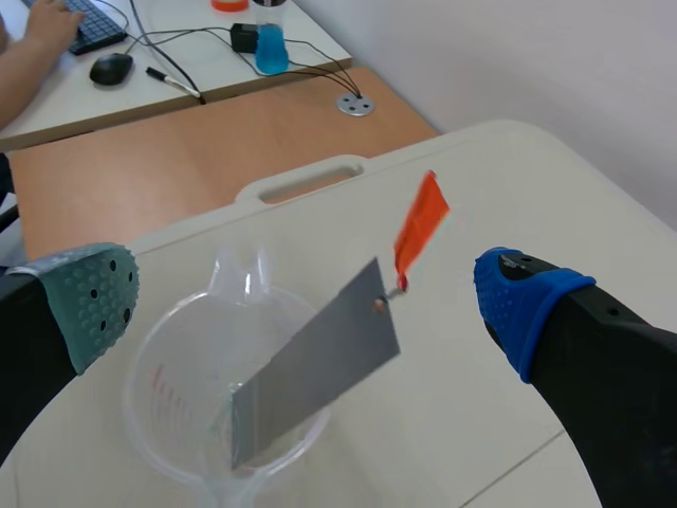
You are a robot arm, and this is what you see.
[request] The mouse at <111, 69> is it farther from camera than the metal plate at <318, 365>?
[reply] Yes.
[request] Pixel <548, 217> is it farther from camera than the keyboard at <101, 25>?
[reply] No.
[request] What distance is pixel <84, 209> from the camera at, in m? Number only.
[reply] 0.617
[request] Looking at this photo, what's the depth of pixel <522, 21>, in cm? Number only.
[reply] 56.3
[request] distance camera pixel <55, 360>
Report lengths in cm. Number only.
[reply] 8.7
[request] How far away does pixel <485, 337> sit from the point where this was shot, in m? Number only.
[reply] 0.294
